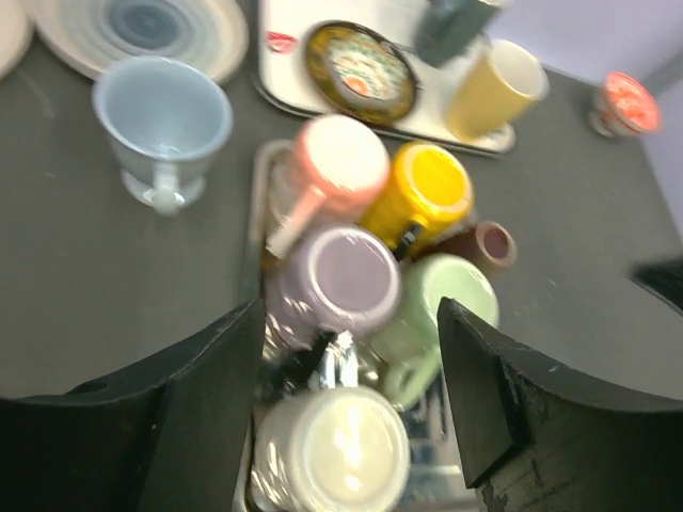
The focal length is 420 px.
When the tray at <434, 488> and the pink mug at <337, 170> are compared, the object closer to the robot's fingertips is the pink mug.
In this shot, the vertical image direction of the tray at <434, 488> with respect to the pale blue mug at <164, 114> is down.
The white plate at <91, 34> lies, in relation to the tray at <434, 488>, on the left side of it in the image.
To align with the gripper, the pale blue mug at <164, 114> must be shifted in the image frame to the right.
